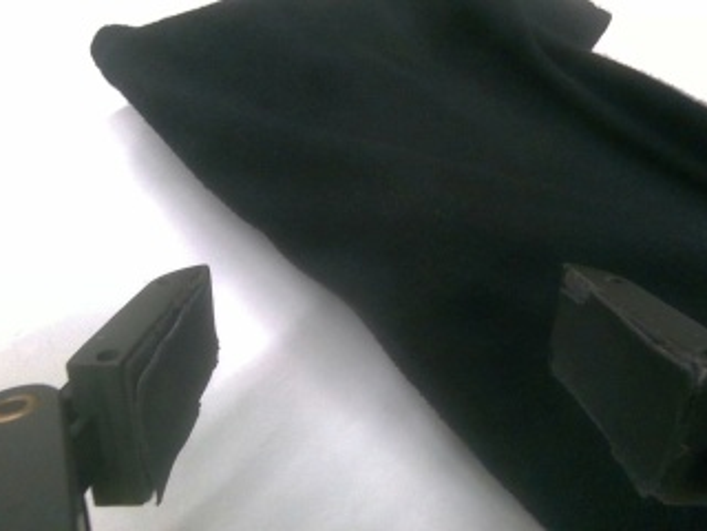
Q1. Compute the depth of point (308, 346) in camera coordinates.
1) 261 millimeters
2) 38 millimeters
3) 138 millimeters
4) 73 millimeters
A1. 3

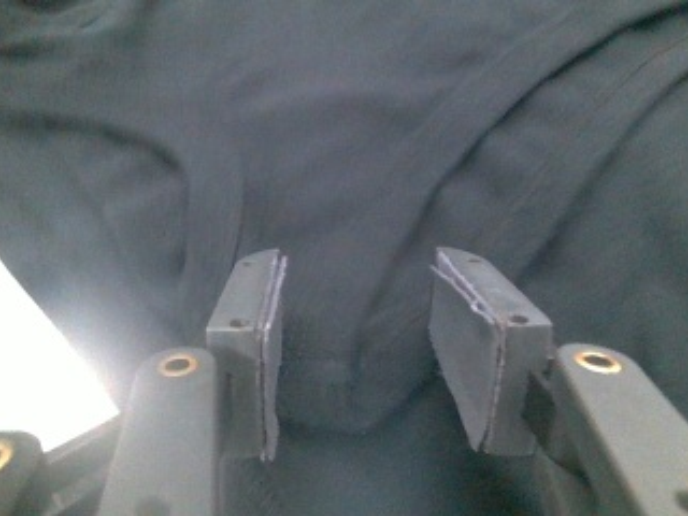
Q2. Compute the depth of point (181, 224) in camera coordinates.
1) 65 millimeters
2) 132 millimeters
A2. 2

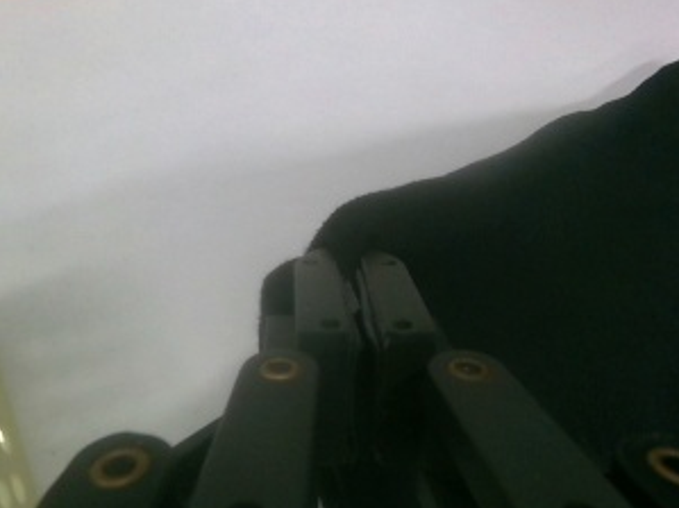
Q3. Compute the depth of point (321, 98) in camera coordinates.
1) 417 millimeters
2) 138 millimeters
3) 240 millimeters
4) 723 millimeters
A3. 3

